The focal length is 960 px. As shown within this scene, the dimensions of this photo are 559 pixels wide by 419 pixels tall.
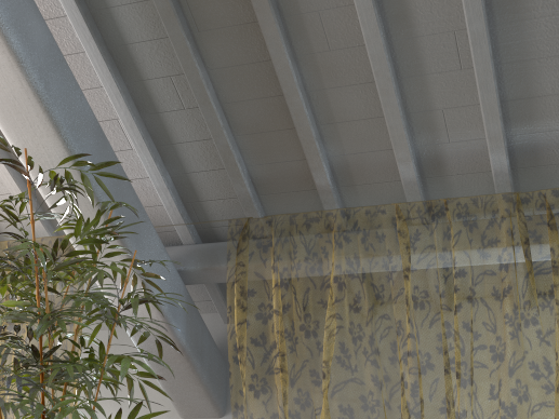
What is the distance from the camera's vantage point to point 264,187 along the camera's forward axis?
501 cm

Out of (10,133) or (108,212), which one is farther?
(108,212)

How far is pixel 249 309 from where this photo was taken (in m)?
12.0

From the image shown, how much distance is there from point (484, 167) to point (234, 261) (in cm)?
738

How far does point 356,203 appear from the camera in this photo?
4.98 meters

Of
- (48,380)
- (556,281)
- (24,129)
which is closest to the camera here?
(48,380)

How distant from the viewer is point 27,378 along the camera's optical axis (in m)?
3.65

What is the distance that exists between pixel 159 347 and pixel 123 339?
80.0 inches

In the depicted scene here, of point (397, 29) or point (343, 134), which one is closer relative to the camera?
point (397, 29)

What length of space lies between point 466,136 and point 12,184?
242 cm

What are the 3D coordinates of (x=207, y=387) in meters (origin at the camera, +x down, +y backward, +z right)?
(1.02, -5.41, -0.41)

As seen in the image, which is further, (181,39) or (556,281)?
(556,281)

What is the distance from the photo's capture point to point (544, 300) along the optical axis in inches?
414

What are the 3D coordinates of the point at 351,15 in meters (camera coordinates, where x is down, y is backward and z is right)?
(-0.83, -4.19, 0.31)

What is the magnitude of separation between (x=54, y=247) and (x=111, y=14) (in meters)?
1.24

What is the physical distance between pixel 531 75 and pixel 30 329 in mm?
2381

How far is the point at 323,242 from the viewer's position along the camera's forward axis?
37.7 feet

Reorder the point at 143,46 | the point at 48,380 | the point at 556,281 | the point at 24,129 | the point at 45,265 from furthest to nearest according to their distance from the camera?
the point at 556,281
the point at 143,46
the point at 24,129
the point at 45,265
the point at 48,380

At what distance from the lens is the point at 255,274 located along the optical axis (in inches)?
464

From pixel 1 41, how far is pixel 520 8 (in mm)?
2111

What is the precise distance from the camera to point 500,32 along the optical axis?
4.14 m

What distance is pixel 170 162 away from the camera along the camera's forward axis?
4.98 m

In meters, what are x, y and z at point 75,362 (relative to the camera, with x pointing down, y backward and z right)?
(0.59, -3.66, -0.79)
